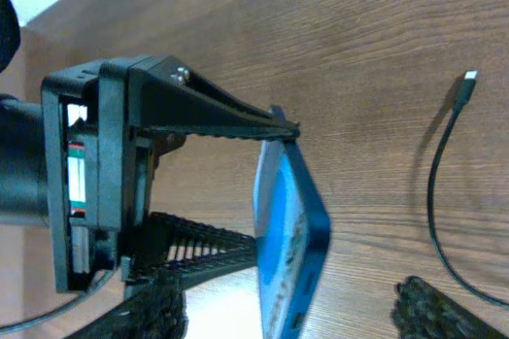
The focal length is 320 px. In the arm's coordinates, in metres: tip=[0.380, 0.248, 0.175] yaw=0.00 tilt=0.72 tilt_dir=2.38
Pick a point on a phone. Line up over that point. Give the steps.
Phone: pixel (290, 215)
Going straight down, the gripper lands at: (307, 282)
Gap right in the image ≈ -0.016 m
Gap up in the image ≈ 0.020 m
Image right, in the arm's axes = (cos(yaw), sin(yaw)) = (cos(0.00), sin(0.00)) = (1.000, 0.000)
Image up, in the arm's axes = (-sin(yaw), cos(yaw)) = (0.000, 1.000)
Move = gap right × image right + gap up × image up = -0.016 × (1.000, 0.000) + 0.020 × (0.000, 1.000) = (-0.016, 0.020) m
Target = tip + move = (0.380, 0.248) + (-0.016, 0.020) = (0.364, 0.268) m
Length of the move = √((-0.016)² + 0.020²) = 0.026 m
Already lined up (within 0.02 m)? 0.026 ≥ 0.02, so no
